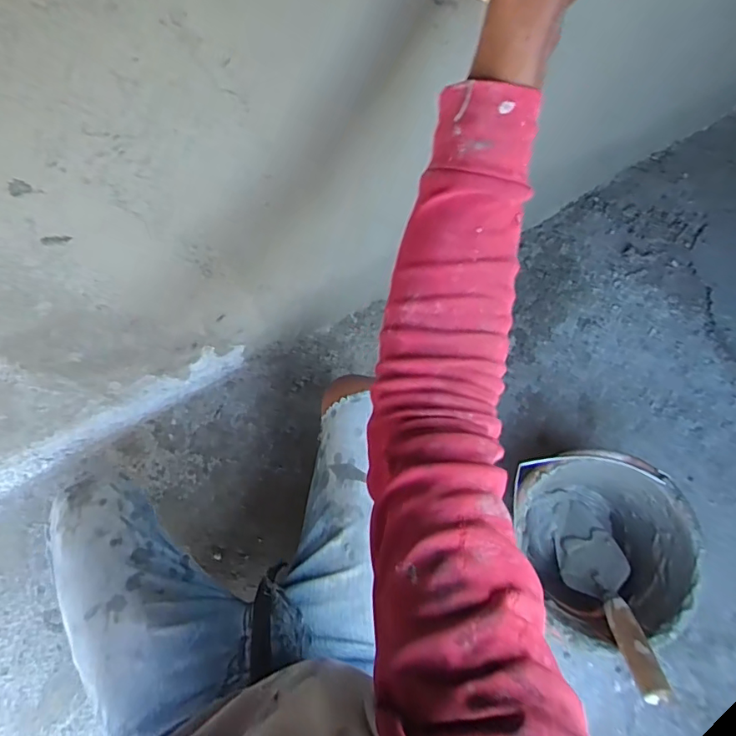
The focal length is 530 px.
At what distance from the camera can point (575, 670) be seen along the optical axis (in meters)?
0.811

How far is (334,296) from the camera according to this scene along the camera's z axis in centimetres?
87.0

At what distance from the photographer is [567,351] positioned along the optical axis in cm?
90.0

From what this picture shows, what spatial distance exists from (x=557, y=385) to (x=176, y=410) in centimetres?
63.7

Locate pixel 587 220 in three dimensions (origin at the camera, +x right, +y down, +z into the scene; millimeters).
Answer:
(392, -263, 941)

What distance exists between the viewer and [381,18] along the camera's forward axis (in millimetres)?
340

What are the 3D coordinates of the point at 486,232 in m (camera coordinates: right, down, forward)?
(0.069, -0.079, 0.307)

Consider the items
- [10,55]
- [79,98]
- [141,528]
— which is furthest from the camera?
[141,528]

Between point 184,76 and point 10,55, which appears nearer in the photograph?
point 10,55

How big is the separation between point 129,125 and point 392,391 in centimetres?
23.2

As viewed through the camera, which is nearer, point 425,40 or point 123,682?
point 425,40

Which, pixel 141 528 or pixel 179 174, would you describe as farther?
pixel 141 528

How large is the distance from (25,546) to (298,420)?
1.518ft

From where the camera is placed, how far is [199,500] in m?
0.852

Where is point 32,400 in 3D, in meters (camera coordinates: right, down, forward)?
(-0.371, 0.037, 0.583)

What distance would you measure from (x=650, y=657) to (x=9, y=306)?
75.1cm

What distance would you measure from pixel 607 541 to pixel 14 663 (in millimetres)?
917

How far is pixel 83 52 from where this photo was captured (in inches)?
10.50

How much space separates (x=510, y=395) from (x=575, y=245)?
29.4 cm

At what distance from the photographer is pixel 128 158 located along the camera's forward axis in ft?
1.133

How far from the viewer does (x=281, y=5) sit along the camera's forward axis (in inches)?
11.66

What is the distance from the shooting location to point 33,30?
9.70 inches

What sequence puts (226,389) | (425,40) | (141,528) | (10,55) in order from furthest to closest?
(226,389)
(141,528)
(425,40)
(10,55)
